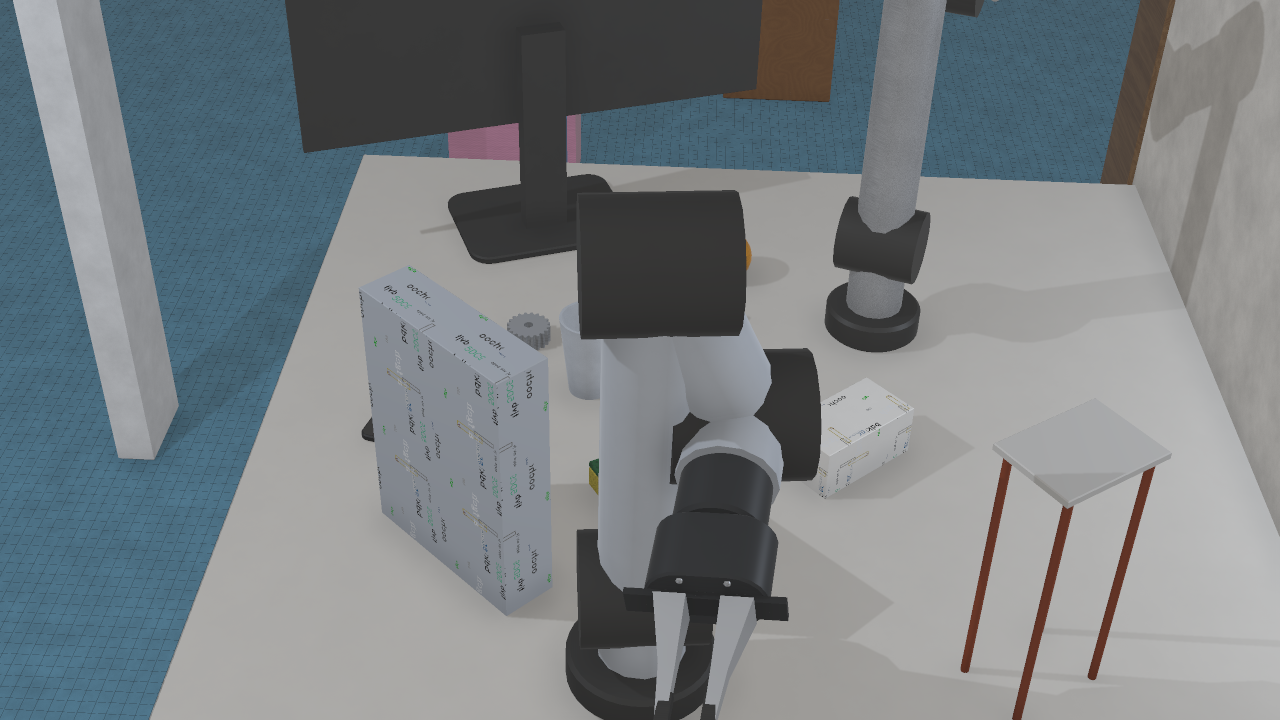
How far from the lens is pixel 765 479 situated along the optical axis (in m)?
1.170

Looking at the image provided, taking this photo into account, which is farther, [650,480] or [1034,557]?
[1034,557]

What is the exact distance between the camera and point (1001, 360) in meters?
1.848

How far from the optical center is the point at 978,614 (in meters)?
1.409

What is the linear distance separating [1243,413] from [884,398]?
403 millimetres

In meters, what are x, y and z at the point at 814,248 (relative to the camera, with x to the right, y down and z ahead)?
(0.225, -0.144, 2.037)

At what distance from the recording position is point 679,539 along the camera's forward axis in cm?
112.2

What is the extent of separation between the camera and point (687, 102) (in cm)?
420.5

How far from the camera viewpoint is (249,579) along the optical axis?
1.534m

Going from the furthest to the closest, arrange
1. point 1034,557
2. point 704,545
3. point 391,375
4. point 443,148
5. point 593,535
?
point 443,148, point 1034,557, point 391,375, point 593,535, point 704,545

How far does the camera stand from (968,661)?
144.5cm

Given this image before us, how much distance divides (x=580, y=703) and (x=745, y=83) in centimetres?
94.9

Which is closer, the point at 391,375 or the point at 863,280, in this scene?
the point at 391,375

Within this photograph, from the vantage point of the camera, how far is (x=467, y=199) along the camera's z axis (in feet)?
6.889

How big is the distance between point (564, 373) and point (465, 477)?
0.384 metres

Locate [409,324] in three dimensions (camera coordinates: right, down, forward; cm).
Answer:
(-20.5, -3.2, 140.6)

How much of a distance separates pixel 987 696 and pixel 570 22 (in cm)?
95.7
